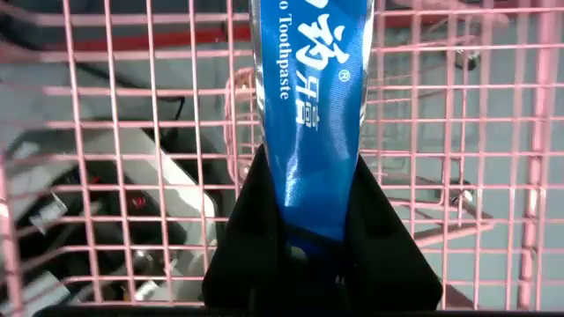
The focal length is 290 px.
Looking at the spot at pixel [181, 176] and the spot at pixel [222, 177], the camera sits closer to the spot at pixel [181, 176].
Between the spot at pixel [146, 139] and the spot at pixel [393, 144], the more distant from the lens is the spot at pixel [393, 144].
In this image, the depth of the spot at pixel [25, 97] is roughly 32.8 inches.
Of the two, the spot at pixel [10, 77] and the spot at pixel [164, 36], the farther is the spot at pixel [10, 77].
